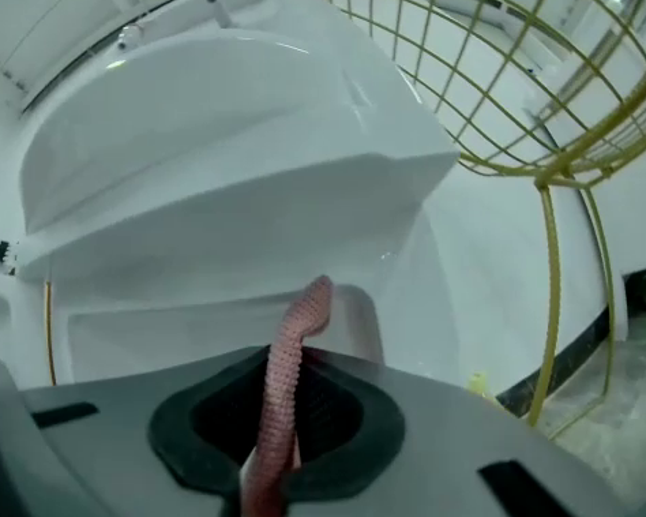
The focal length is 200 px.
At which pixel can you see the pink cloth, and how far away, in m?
(290,364), 0.084 m

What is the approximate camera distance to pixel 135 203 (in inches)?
2.02

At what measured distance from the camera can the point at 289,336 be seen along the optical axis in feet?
0.29

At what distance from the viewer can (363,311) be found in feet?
0.31

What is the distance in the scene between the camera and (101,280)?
0.09 meters

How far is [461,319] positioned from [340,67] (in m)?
0.13

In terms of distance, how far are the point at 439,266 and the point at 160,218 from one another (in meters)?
0.12

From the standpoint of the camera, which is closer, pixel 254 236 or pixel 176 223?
pixel 176 223

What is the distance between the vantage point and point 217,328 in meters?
0.24

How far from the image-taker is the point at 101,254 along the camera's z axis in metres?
0.07

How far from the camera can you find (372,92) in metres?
0.06

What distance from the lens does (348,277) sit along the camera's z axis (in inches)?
3.66

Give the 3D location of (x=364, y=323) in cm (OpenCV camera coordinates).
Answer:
(2.0, 3.1, 9.6)

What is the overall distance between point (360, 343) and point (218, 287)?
0.07 metres

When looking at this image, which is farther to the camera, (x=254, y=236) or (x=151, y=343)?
(x=151, y=343)

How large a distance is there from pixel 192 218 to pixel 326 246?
0.187ft

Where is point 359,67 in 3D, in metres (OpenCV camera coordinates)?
(0.018, -0.075, 0.064)

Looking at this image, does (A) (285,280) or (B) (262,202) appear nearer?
(B) (262,202)
